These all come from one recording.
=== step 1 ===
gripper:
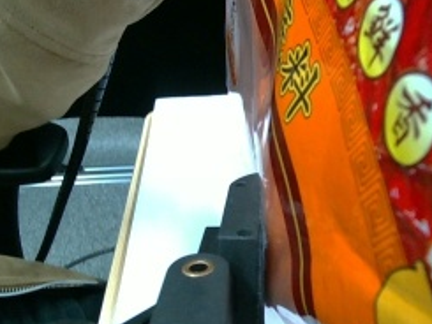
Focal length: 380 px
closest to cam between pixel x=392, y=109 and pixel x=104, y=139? It's pixel x=392, y=109.
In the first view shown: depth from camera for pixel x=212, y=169 Around 37.2 cm.
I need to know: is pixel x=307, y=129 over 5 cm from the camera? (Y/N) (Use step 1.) Y
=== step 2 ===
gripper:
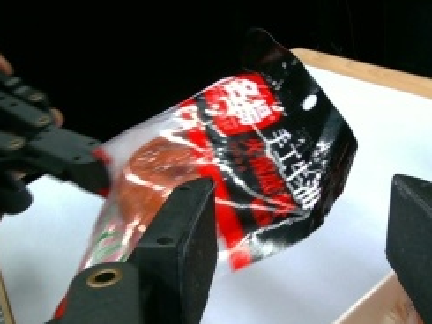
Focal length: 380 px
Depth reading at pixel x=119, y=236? Maybe 16.6 cm.
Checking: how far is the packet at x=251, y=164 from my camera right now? 16.4 cm.
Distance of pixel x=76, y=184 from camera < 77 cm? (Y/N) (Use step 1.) N
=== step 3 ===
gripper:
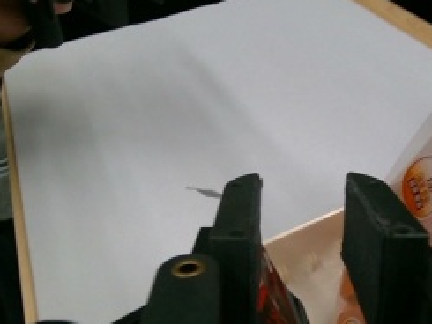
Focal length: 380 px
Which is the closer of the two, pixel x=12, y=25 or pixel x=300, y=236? Going with pixel x=300, y=236.
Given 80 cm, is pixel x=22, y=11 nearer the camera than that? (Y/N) Y
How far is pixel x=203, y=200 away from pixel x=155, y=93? Close to 17.8 cm.
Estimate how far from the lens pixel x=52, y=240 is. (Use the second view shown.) Its depth is about 45.0 cm.
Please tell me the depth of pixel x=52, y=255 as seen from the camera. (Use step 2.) I'd say 43.0 cm.
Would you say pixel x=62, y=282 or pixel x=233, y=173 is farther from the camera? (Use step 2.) The more distant is pixel x=62, y=282.
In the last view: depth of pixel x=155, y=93 I'd say 47.6 cm.
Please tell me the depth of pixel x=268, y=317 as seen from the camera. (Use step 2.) It's about 29.3 cm away.
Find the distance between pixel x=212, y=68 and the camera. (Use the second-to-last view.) Close to 140.7 cm.
